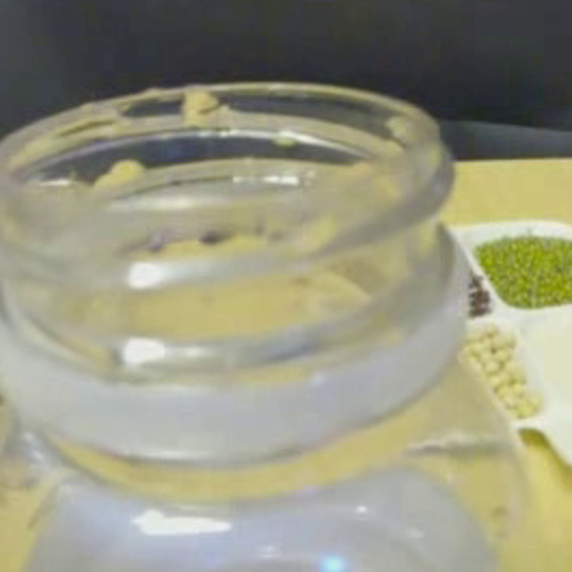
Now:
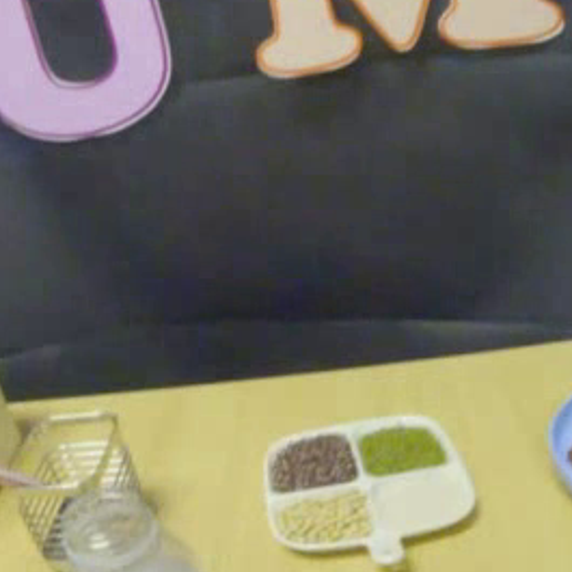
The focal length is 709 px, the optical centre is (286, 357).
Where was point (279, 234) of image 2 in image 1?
[315, 4]
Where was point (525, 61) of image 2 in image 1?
out of view
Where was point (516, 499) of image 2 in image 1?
out of view
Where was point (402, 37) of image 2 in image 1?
out of view
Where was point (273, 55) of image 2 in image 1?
out of view
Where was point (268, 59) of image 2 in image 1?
out of view
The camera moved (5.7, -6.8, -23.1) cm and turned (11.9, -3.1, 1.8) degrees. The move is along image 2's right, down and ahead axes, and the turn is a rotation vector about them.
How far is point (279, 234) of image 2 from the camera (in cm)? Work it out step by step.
In image 1: (315, 4)
Lens distortion: too large to triangulate
Estimated depth ≈ 85.7 cm
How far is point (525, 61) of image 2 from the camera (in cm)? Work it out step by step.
In image 1: out of view, so can't triangulate
Estimated depth ≈ 68.5 cm
